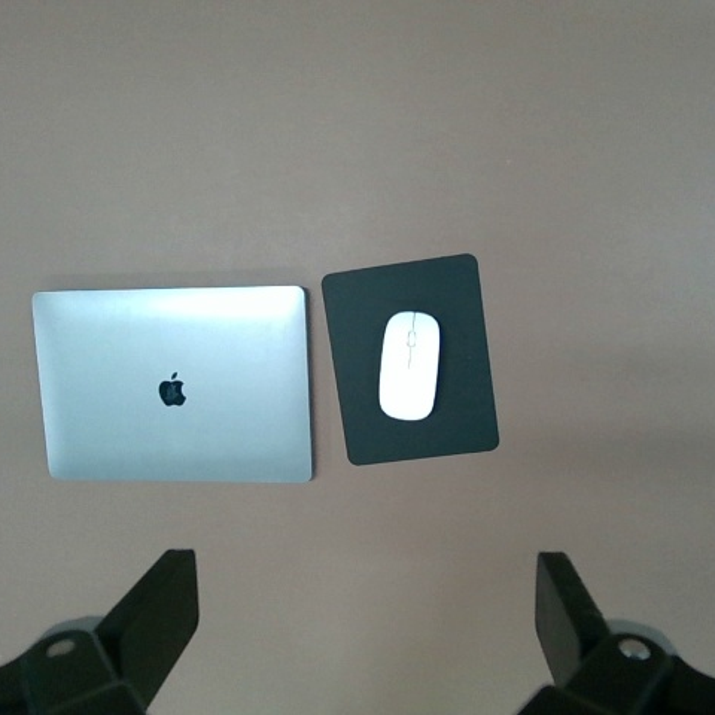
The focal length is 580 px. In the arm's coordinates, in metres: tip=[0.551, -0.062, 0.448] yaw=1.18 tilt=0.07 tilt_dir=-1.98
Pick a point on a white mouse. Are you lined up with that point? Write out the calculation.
White mouse: pixel (413, 334)
Spot straight below the gripper: (422, 387)
Error right in the image ≈ -0.009 m
Error up in the image ≈ 0.055 m
Image right, in the arm's axes = (cos(yaw), sin(yaw)) = (cos(1.18), sin(1.18)) = (0.381, 0.925)
Image up, in the arm's axes = (-sin(yaw), cos(yaw)) = (-0.925, 0.381)
Move = error right × image right + error up × image up = -0.009 × (0.381, 0.925) + 0.055 × (-0.925, 0.381) = (-0.054, 0.013) m
Goal = tip + move = (0.551, -0.062) + (-0.054, 0.013) = (0.497, -0.049) m
Distance to move = √((-0.054)² + 0.013²) = 0.056 m
Lined up (within 0.02 m)? 0.056 ≥ 0.02, so no
